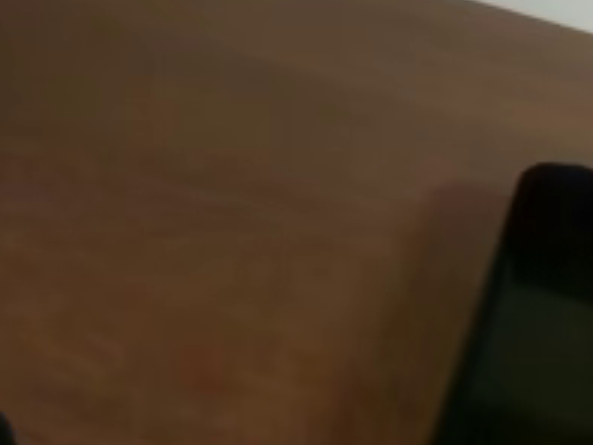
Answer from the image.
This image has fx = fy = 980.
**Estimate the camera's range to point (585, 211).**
15.3 in.

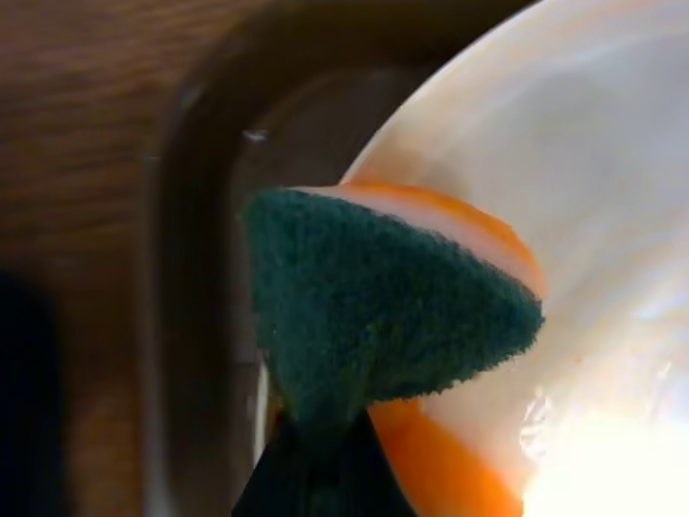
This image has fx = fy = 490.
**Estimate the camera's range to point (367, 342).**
3.0 in.

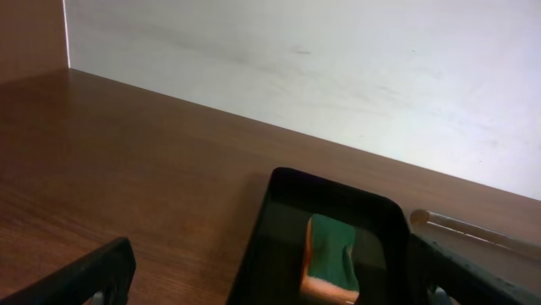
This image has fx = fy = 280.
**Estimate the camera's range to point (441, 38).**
20.2 in.

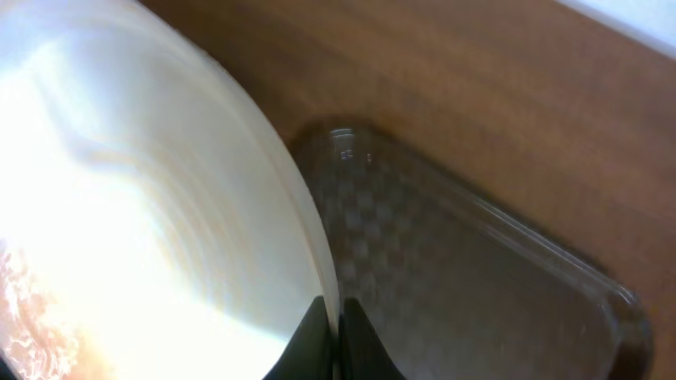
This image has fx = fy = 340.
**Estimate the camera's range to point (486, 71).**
11.8 in.

